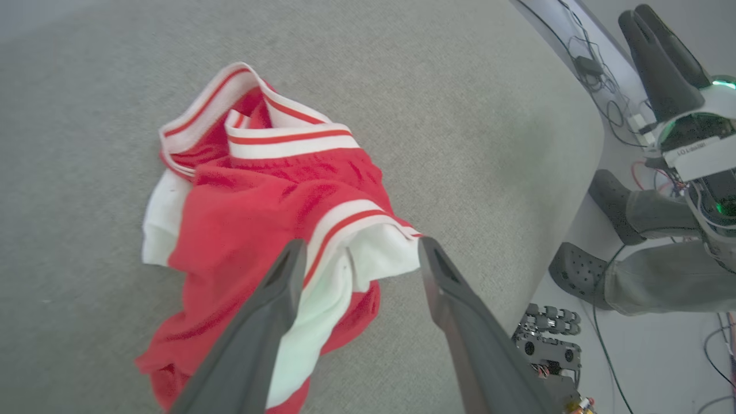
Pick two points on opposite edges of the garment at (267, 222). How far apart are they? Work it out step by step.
Actual size ≈ 16.4 cm
Edges: (144, 372), (347, 127)
Size in pixels = sqrt((347 - 144)^2 + (372 - 127)^2) = 318 px
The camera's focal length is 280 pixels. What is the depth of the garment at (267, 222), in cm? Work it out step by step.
Depth = focal length * actual size / size in pixels = 280 * 16.4 / 318 = 14.4 cm
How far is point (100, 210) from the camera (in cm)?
17.4
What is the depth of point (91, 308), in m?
0.160
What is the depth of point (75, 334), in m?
0.154
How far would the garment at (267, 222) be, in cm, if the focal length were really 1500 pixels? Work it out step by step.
Depth = focal length * actual size / size in pixels = 1500 * 16.4 / 318 = 77.4 cm
